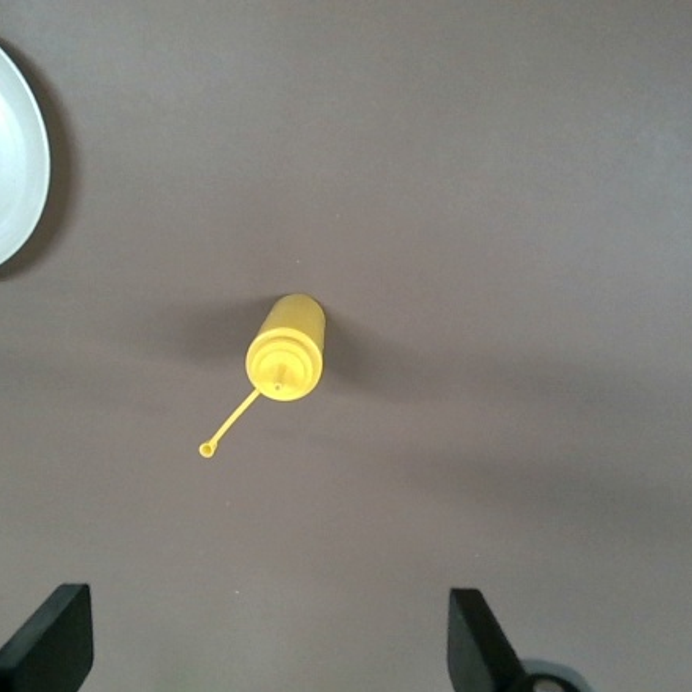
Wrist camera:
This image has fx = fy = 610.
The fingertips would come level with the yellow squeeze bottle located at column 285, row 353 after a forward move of 0.202 meters.
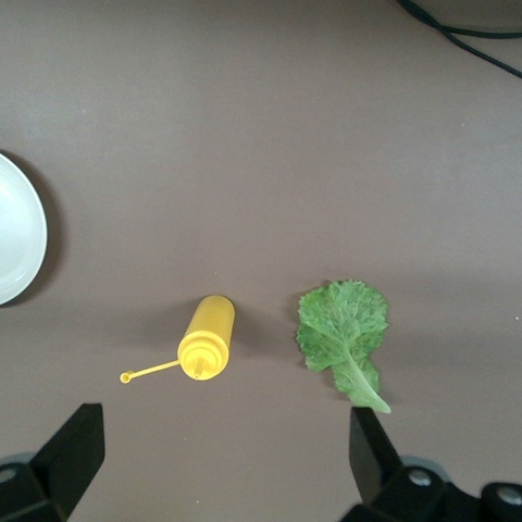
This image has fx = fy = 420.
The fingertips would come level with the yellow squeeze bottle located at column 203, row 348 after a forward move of 0.208 meters.
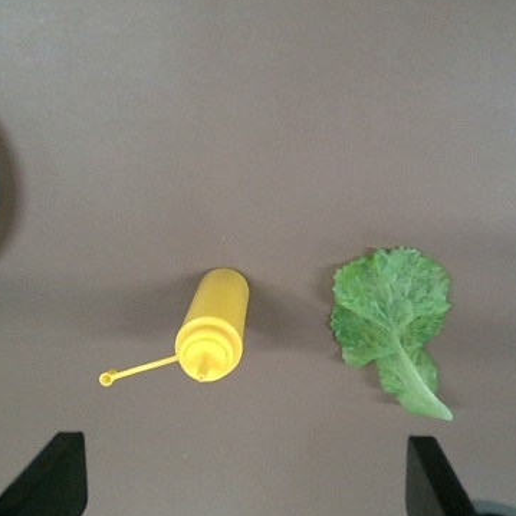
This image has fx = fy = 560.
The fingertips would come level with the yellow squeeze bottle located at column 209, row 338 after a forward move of 0.211 meters.
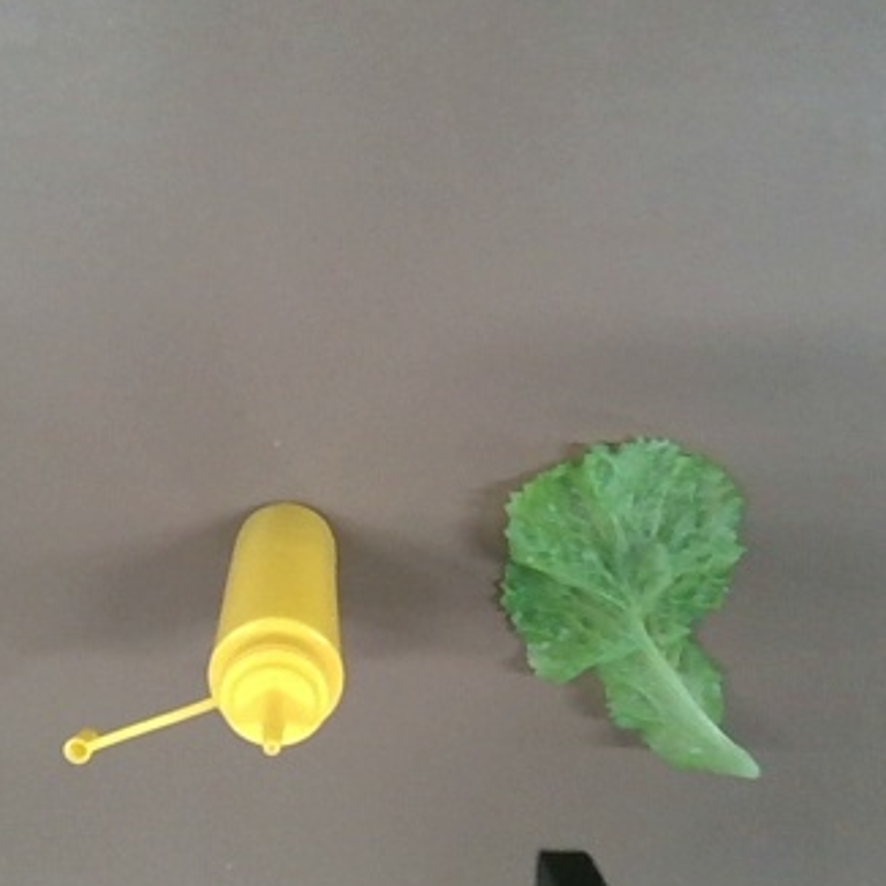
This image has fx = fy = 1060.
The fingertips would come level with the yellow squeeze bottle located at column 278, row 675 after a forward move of 0.186 meters.
